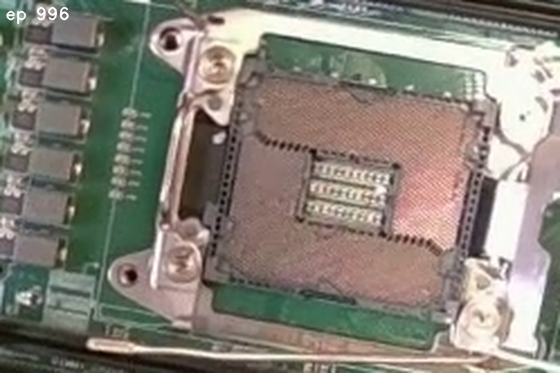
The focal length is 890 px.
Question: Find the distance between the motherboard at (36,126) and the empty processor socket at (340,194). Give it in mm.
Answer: Around 72 millimetres.

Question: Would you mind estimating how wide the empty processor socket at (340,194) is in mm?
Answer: Around 58 millimetres.

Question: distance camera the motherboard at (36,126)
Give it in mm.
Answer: Around 206 millimetres.

